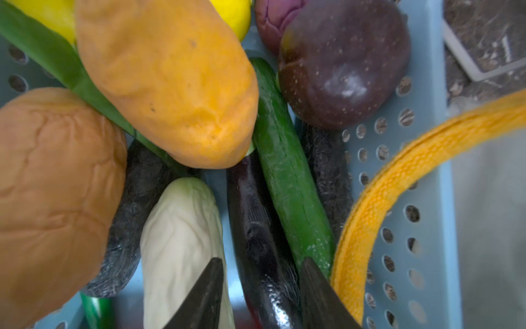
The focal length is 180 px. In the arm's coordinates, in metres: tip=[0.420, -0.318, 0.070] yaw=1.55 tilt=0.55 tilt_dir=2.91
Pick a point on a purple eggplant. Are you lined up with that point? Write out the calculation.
Purple eggplant: pixel (256, 227)
Spot straight below the gripper: (257, 265)
Error right in the picture ≈ 0.000 m
Error up in the picture ≈ 0.018 m
Picture right, in the arm's axes = (cos(yaw), sin(yaw)) = (cos(1.55), sin(1.55)) = (0.021, 1.000)
Picture up, in the arm's axes = (-sin(yaw), cos(yaw)) = (-1.000, 0.021)
Move = error right · picture right + error up · picture up = 0.000 · (0.021, 1.000) + 0.018 · (-1.000, 0.021) = (-0.018, 0.000) m
New position = tip + move = (0.420, -0.318) + (-0.018, 0.000) = (0.402, -0.318) m
Distance to move = √((-0.018)² + 0.000²) = 0.018 m
Lined up (within 0.02 m)? 0.018 < 0.02, so yes
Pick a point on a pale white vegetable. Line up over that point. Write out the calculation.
Pale white vegetable: pixel (181, 237)
Spot straight below the gripper: (257, 265)
Error right in the picture ≈ -0.038 m
Error up in the picture ≈ 0.018 m
Picture right, in the arm's axes = (cos(yaw), sin(yaw)) = (cos(1.55), sin(1.55)) = (0.021, 1.000)
Picture up, in the arm's axes = (-sin(yaw), cos(yaw)) = (-1.000, 0.021)
Move = error right · picture right + error up · picture up = -0.038 · (0.021, 1.000) + 0.018 · (-1.000, 0.021) = (-0.019, -0.038) m
New position = tip + move = (0.420, -0.318) + (-0.019, -0.038) = (0.401, -0.356) m
Distance to move = √((-0.019)² + (-0.038)²) = 0.042 m
Lined up to begin with (within 0.02 m)? 0.042 ≥ 0.02, so no
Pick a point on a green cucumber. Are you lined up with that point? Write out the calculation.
Green cucumber: pixel (287, 176)
Spot straight below the gripper: (257, 265)
Error right in the picture ≈ 0.018 m
Error up in the picture ≈ 0.045 m
Picture right, in the arm's axes = (cos(yaw), sin(yaw)) = (cos(1.55), sin(1.55)) = (0.021, 1.000)
Picture up, in the arm's axes = (-sin(yaw), cos(yaw)) = (-1.000, 0.021)
Move = error right · picture right + error up · picture up = 0.018 · (0.021, 1.000) + 0.045 · (-1.000, 0.021) = (-0.045, 0.019) m
New position = tip + move = (0.420, -0.318) + (-0.045, 0.019) = (0.375, -0.299) m
Distance to move = √((-0.045)² + 0.019²) = 0.049 m
Lined up (within 0.02 m)? 0.049 ≥ 0.02, so no
